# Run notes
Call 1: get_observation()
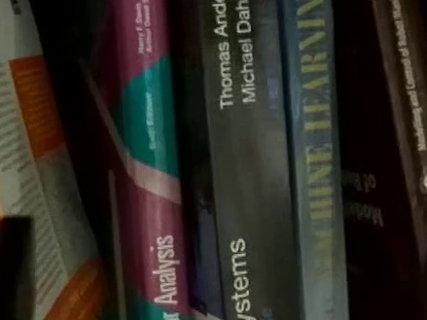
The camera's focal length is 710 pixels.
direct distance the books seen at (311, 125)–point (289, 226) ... 1.6 inches
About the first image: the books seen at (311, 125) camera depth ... 11.7 inches
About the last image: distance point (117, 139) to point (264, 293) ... 3.6 inches
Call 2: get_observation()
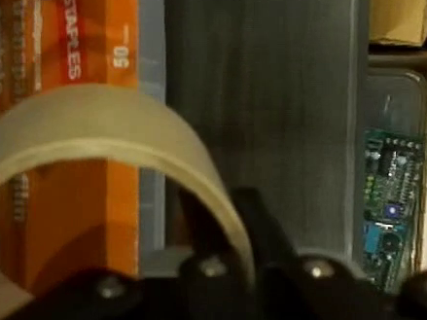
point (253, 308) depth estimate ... 4.5 inches
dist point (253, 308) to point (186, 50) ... 9.3 inches
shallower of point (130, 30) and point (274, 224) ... Point (274, 224)
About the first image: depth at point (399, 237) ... 13.1 inches
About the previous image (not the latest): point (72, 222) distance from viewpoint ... 13.1 inches
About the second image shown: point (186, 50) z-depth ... 13.3 inches
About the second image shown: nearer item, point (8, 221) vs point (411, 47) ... Point (8, 221)
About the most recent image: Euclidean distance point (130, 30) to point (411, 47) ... 13.3 inches
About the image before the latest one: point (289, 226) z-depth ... 11.7 inches
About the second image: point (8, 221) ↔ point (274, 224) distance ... 7.0 inches
